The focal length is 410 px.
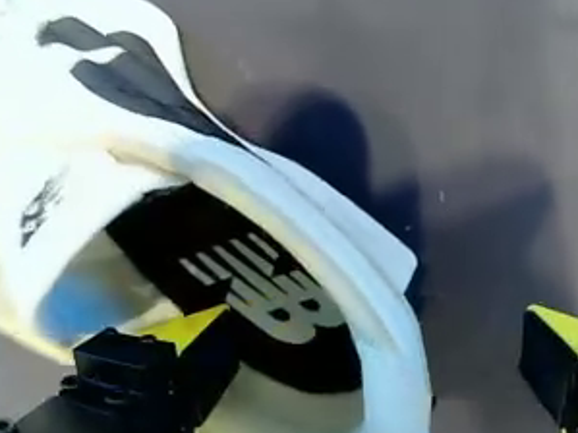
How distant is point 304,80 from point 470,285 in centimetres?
12.1

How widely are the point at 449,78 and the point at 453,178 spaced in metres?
0.05

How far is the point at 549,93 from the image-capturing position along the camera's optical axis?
16.2 cm

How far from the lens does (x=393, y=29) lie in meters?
0.17

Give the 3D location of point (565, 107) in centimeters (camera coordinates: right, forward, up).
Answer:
(13.4, 16.2, 5.1)

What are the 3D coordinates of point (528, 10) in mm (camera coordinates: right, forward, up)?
(116, 159, 102)

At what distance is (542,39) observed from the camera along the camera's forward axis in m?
0.16

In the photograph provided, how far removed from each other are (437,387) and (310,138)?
5.33 inches

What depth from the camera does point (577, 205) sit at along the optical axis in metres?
0.17

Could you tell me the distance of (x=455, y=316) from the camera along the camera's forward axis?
0.581 feet

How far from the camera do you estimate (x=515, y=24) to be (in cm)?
16.0

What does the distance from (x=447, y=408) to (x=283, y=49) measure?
193 mm

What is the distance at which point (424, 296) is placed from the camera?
6.97 inches

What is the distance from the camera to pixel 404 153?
173 mm

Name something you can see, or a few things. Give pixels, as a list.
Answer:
- black insole (252, 283)
